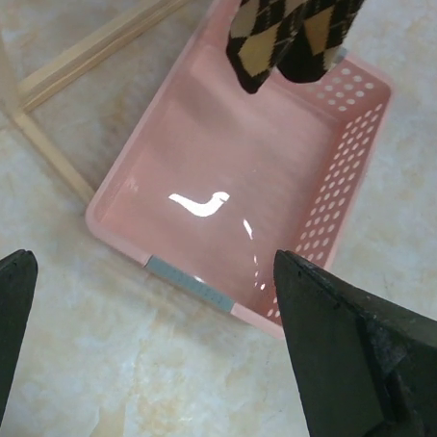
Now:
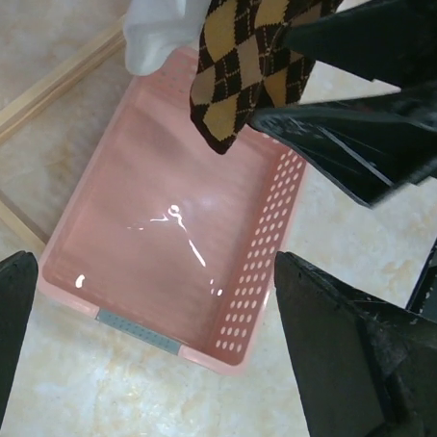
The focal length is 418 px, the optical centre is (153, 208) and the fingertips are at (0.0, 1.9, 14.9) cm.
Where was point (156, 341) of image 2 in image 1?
[208, 295]
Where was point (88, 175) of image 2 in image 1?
[142, 126]
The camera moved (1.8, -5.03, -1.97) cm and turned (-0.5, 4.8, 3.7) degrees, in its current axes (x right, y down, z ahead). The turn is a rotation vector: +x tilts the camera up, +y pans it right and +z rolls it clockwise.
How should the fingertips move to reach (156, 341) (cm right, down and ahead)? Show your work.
Match in image 1: (208, 295)
Lens distortion: small
With the camera's turn undone = (208, 295) rotated by (0.5, -4.8, -3.7) degrees = (178, 288)
Parallax in y = 288 − 341 = -53 px
Pixels from centre = 288 − 208 = 80 px
Depth = (focal length × move down − pixels from centre × move ahead) / parallax = (418 × (-5.03) − 80 × (-1.97)) / (-53) = (-2102.54 − (-157.6)) / (-53) = -1944.94 / (-53) = 36.7 cm
Right of the camera = (x − centre x) × depth / focal length = (156 − 153) × 36.7 / 418 = 0.3 cm
Down from the camera = (y − centre y) × depth / focal length = (341 − 208) × 36.7 / 418 = 11.7 cm
From the fingertips = (right, down, depth) − fingertips = (0.3, 11.7, 36.7) − (0.0, 1.9, 14.9) = (0.3, 9.8, 21.8) cm
If I closed now, would that point be between the fingertips? no
